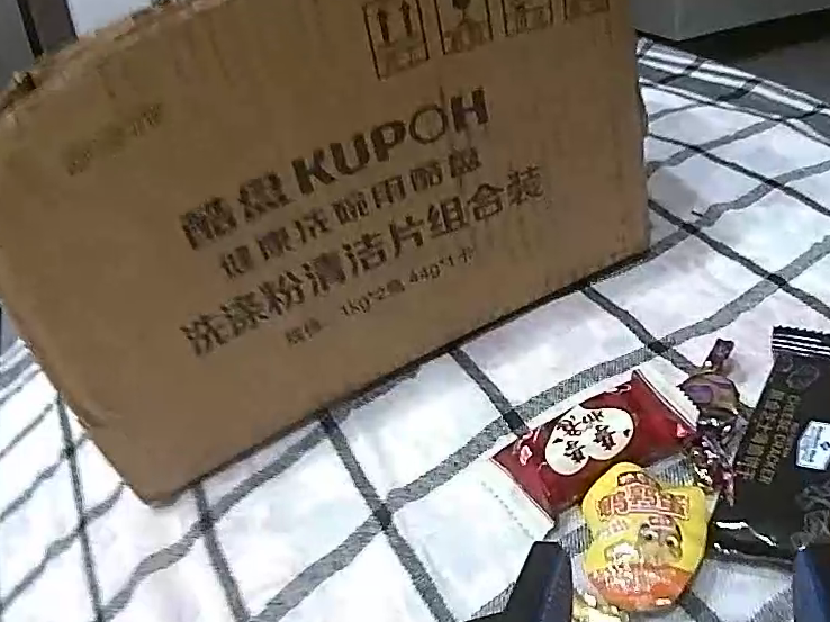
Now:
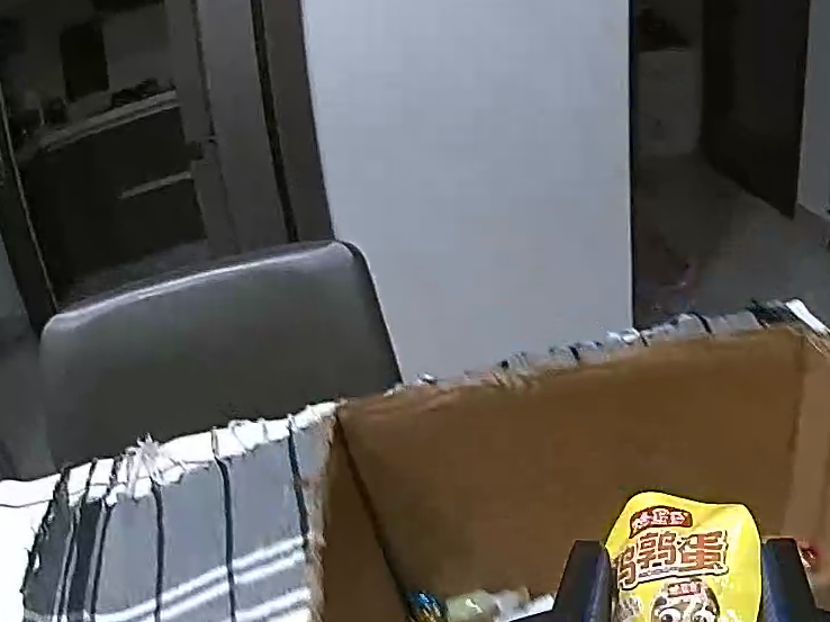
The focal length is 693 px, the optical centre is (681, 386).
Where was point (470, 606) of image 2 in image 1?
hidden
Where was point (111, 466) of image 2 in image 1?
out of view
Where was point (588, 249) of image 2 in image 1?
hidden
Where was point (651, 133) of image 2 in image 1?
hidden
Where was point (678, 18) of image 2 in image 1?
out of view
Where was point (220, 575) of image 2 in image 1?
out of view
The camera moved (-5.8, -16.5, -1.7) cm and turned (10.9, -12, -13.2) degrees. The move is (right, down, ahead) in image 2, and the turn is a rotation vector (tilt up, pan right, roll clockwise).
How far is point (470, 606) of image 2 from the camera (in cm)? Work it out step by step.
Same point in image 1: hidden, so can't triangulate
Depth ≈ 34.9 cm
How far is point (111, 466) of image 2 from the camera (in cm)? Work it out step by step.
Same point in image 1: out of view, so can't triangulate
Depth ≈ 44.0 cm
